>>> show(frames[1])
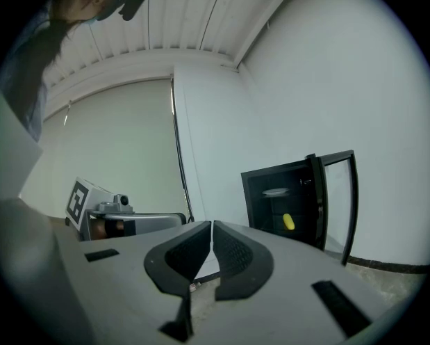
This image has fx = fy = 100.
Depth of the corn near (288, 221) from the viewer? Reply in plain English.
Roughly 53.0 centimeters from the viewpoint.

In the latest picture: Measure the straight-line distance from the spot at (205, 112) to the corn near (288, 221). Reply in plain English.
Looks like 119.0 centimeters.

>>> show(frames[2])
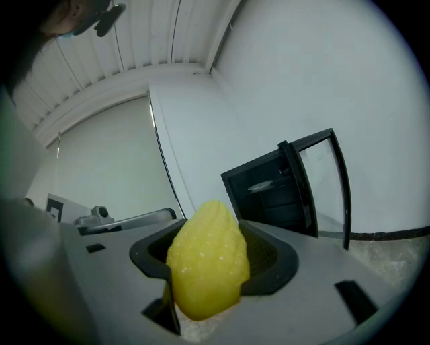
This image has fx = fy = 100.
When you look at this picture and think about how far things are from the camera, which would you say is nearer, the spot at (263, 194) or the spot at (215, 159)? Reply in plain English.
It looks like the spot at (263, 194) is nearer.

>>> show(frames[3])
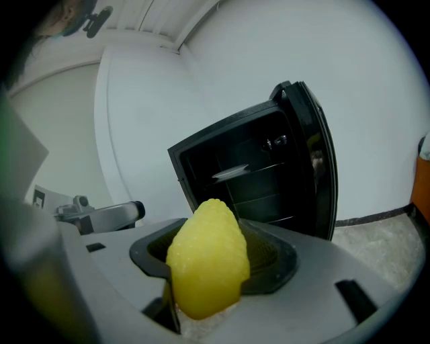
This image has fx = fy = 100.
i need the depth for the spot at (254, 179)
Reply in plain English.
55.5 centimeters, roughly.

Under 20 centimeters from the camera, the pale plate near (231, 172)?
Nope.

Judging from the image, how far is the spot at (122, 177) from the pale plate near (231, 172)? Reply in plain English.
Best guess: 62.4 centimeters.

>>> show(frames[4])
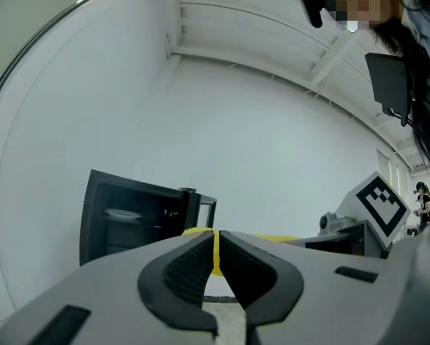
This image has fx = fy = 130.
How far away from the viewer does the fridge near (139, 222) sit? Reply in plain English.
Somewhere near 56.0 centimeters.

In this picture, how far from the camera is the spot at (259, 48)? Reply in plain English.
That's 123.0 centimeters.

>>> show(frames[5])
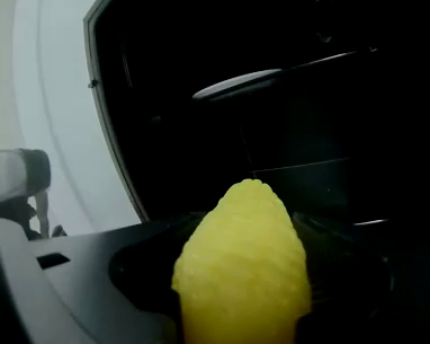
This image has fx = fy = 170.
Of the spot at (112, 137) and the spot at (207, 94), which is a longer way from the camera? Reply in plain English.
The spot at (207, 94), by depth.

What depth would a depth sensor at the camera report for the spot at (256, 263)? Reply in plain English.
Approximately 7.1 centimeters.

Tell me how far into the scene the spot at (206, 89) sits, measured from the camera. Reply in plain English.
The spot at (206, 89) sits about 25.0 centimeters away.

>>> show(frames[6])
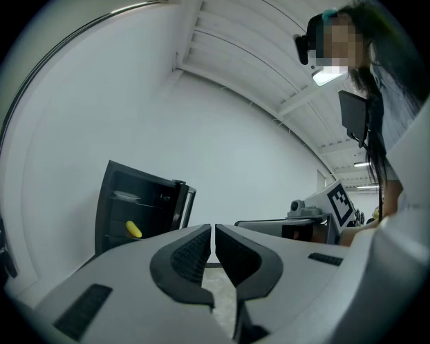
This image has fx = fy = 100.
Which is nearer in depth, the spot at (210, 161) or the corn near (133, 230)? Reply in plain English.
The corn near (133, 230) is the nearer one.

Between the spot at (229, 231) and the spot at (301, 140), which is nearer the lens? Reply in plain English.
I'd say the spot at (229, 231).

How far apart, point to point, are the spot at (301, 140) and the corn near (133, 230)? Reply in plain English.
I get 334.9 centimeters.

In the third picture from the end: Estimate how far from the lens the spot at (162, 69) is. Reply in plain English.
I'd say 128.1 centimeters.

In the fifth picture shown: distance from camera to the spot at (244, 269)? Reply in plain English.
The depth is 7.0 centimeters.

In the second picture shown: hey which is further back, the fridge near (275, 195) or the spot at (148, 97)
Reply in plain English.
The spot at (148, 97).

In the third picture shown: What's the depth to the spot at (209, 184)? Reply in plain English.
Looks like 40.6 centimeters.

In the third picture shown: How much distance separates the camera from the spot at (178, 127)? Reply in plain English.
Depth: 78.8 centimeters.

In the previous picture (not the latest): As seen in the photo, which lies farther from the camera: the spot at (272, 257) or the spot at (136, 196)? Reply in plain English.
The spot at (136, 196) is the more distant one.

